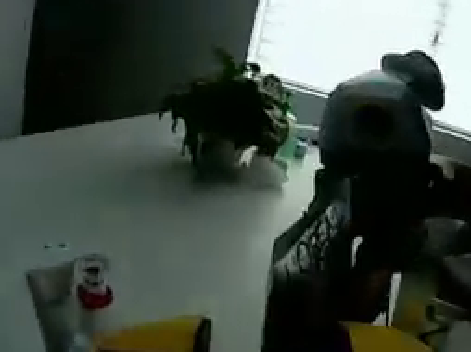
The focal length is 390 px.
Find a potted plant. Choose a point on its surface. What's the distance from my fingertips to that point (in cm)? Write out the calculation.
Where the fingertips would meet: pixel (247, 298), depth ≈ 12.4 cm
Potted plant: pixel (234, 110), depth ≈ 113.0 cm
Forward = object depth - fingertip depth = 113.0 - 12.4 = 100.6 cm
Right of the fingertips ≈ -5.8 cm
Down from the fingertips ≈ -16.0 cm
Total distance = √(forward² + right² + down²) = √(100.6² + (-5.8)² + (-16.0)²) = 102.0 cm
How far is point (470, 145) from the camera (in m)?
2.217
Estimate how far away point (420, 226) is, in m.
0.245
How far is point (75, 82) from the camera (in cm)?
326.5
